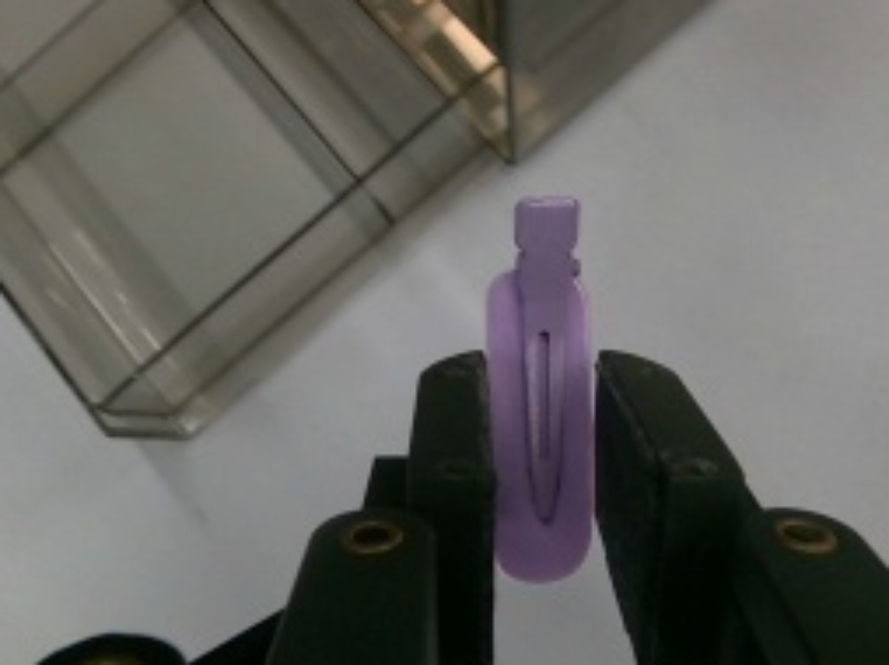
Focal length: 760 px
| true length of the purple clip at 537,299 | 0.05 metres. |
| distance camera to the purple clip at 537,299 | 0.09 metres. |
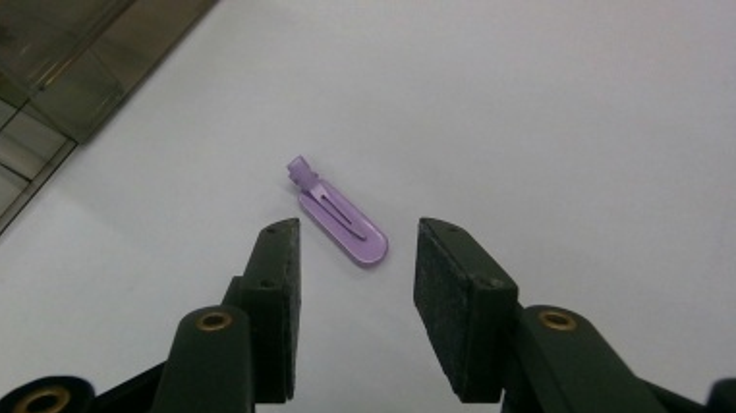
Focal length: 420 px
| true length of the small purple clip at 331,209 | 0.06 metres. |
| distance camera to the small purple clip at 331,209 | 0.17 metres. |
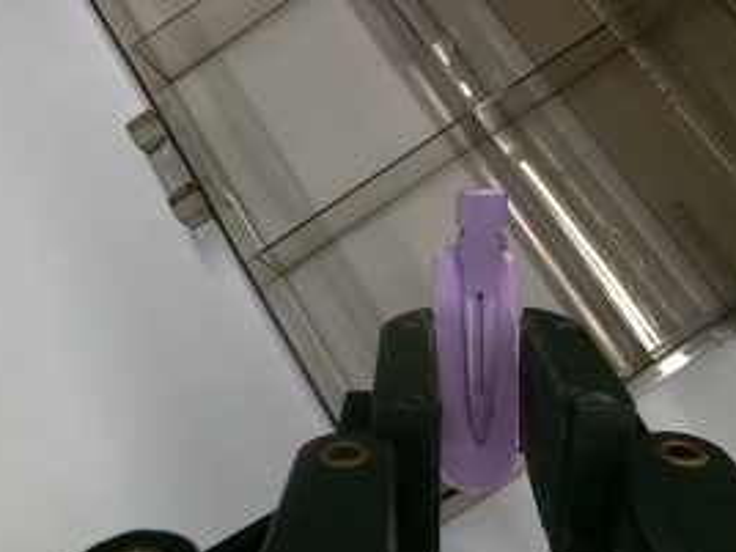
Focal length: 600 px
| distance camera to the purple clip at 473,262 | 0.09 metres. |
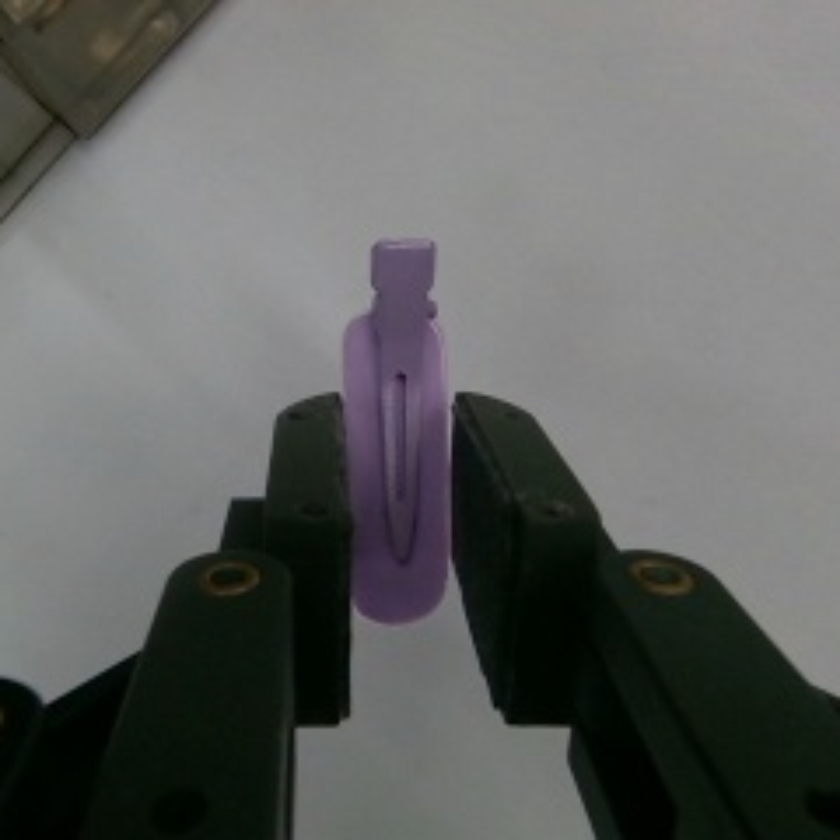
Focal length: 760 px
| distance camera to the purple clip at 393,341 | 0.09 metres. |
